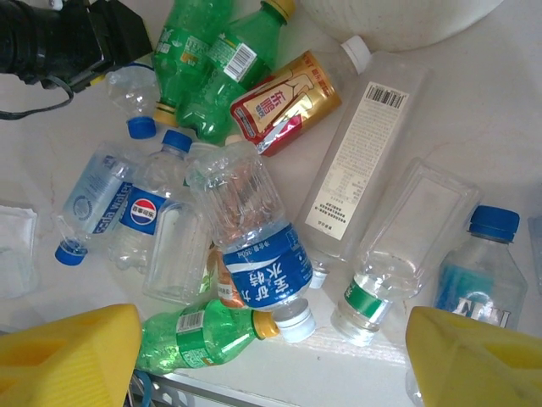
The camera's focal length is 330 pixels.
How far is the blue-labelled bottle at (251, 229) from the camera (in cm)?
25.7
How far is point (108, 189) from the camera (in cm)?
36.6
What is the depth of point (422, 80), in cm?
25.4
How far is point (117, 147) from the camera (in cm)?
38.3
